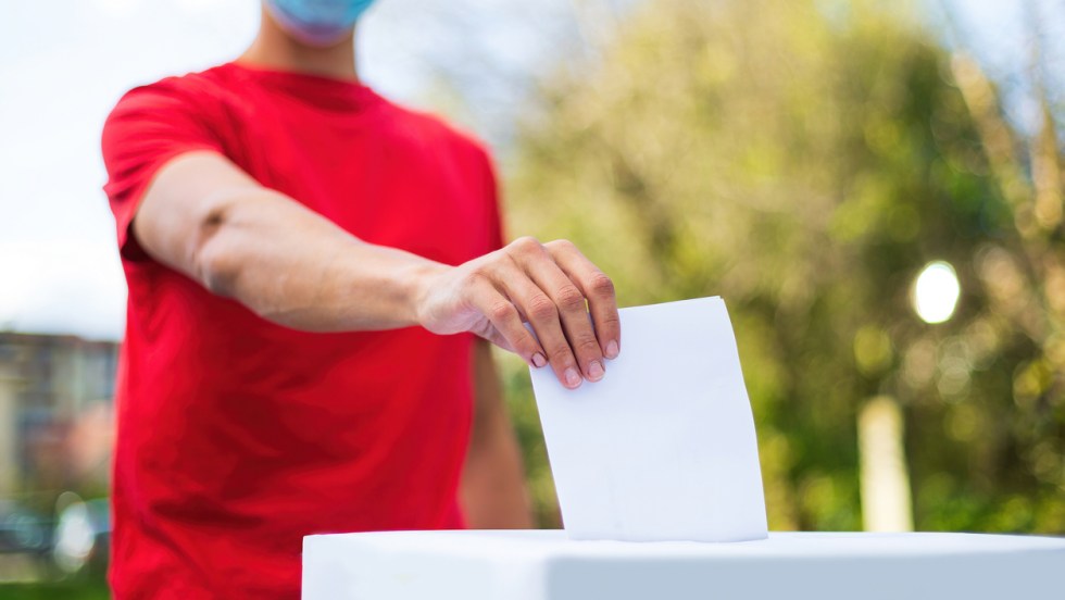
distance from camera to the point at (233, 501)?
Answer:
1.56 m
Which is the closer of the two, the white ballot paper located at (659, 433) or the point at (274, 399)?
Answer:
the white ballot paper located at (659, 433)
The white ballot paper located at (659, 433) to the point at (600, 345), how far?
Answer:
0.07 m
